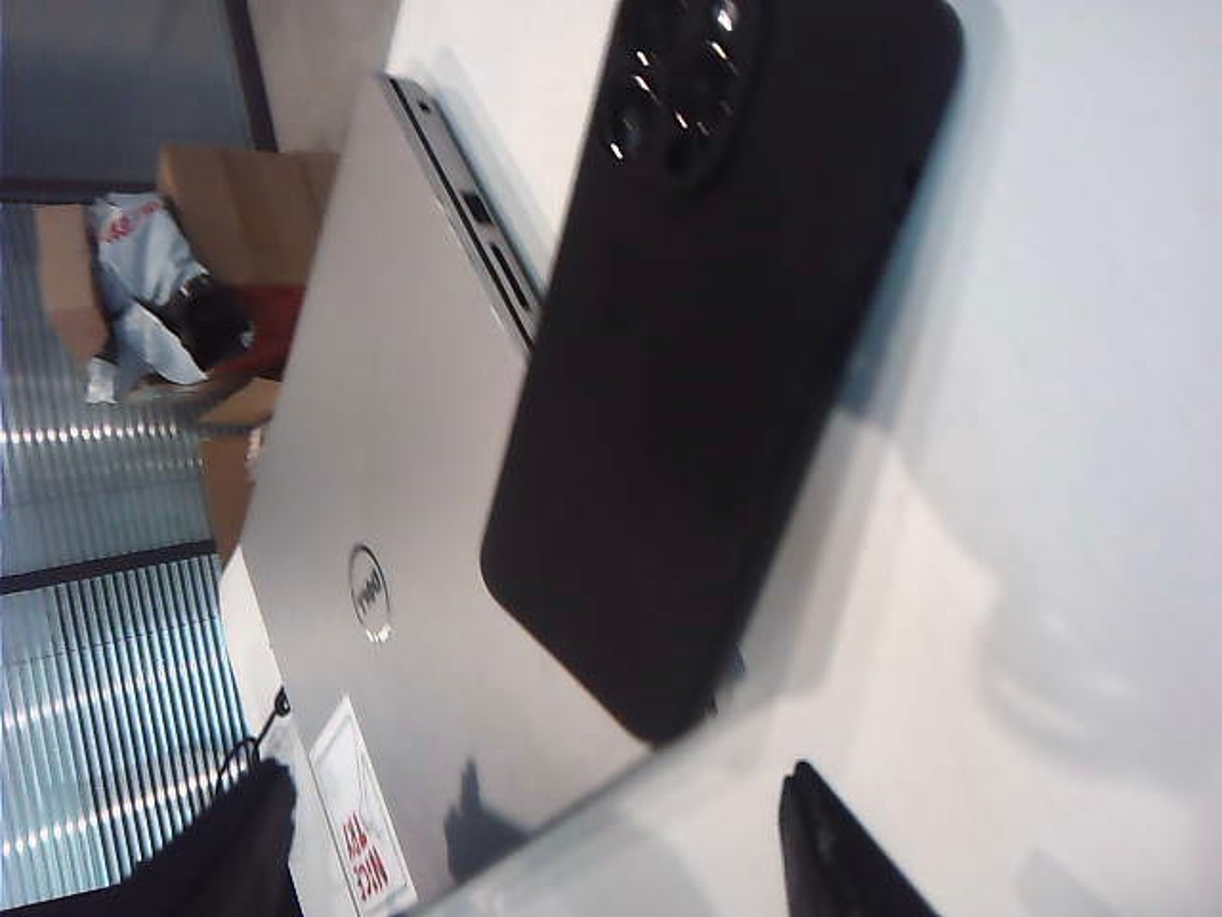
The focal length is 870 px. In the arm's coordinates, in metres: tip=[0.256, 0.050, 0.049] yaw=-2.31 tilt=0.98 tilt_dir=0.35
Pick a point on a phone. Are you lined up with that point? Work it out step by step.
Phone: at (760, 132)
Spot straight below the gripper: (1017, 623)
Gap right in the image ~ -0.049 m
Gap up in the image ~ 0.088 m
Image right, in the arm's axes = (cos(yaw), sin(yaw)) = (cos(-2.31), sin(-2.31)) = (-0.674, -0.739)
Image up, in the arm's axes = (-sin(yaw), cos(yaw)) = (0.739, -0.674)
Move = gap right * image right + gap up * image up = -0.049 * (-0.674, -0.739) + 0.088 * (0.739, -0.674) = (0.098, -0.023) m
Target = tip + move = (0.256, 0.050) + (0.098, -0.023) = (0.354, 0.027) m
Length of the move = sqrt(0.098**2 + (-0.023)**2) = 0.101 m
Lined up (within 0.02 m)? 0.101 >= 0.02, so no
